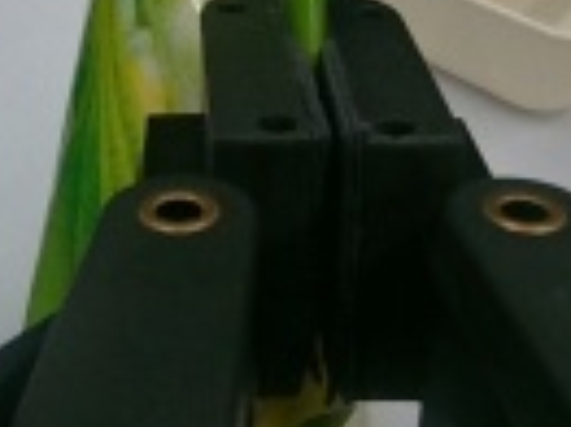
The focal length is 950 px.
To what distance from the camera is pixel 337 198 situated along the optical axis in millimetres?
91

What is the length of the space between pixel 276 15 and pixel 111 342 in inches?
2.24

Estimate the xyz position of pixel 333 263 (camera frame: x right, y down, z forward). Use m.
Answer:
(0.004, 0.005, 0.092)

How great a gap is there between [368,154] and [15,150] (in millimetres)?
291

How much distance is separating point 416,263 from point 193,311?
2.9 cm

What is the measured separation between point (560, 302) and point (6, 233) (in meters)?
0.287

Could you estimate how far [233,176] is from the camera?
8.6cm

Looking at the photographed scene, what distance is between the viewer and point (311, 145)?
8.5 cm

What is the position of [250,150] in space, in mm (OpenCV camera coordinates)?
(-3, -6, 85)

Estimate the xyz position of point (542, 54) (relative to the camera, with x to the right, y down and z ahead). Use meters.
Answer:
(0.094, -0.059, 0.351)

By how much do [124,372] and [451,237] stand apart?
0.030m

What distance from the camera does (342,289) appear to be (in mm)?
92

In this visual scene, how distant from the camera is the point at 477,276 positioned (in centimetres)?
7.4

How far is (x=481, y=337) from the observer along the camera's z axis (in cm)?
7.4

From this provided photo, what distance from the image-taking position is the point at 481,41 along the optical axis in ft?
1.188

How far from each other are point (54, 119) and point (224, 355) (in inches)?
12.48

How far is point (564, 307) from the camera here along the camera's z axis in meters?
0.069

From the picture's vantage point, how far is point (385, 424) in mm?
302
